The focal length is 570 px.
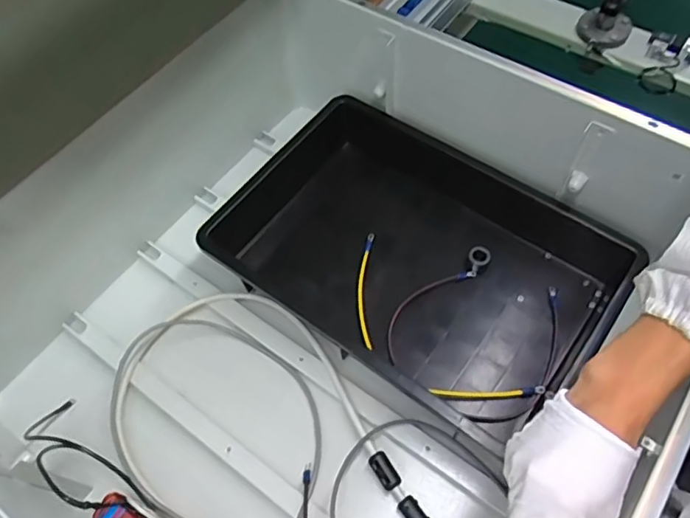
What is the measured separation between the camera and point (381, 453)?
602 mm

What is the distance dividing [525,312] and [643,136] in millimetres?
232

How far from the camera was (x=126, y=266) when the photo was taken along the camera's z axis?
754 mm

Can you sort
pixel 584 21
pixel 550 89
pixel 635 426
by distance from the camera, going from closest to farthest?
1. pixel 635 426
2. pixel 550 89
3. pixel 584 21

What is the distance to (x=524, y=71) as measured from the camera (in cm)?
60.3

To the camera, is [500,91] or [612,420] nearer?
[612,420]

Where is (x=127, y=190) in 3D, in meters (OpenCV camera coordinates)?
(-0.295, -0.093, 0.774)

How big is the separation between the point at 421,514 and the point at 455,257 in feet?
1.00

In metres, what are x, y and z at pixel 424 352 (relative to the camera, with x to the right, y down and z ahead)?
(0.091, 0.107, 0.657)

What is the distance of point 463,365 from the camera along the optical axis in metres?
0.65

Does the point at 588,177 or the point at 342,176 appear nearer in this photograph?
the point at 588,177

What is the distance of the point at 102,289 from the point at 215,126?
282 mm

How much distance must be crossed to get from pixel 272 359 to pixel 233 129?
35.9 centimetres

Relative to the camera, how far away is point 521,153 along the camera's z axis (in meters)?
0.69

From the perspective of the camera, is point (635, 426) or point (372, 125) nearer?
point (635, 426)

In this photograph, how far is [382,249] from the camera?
722mm

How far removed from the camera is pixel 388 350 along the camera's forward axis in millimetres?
648

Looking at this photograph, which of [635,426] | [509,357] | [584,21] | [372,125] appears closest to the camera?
[635,426]

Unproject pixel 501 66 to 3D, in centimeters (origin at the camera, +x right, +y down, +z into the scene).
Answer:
(16.8, -20.6, 61.0)

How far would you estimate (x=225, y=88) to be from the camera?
2.692ft

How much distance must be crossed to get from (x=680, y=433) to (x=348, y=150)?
1.758 feet

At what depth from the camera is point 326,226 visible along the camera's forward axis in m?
0.76

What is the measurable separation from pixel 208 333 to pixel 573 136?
48.1 centimetres
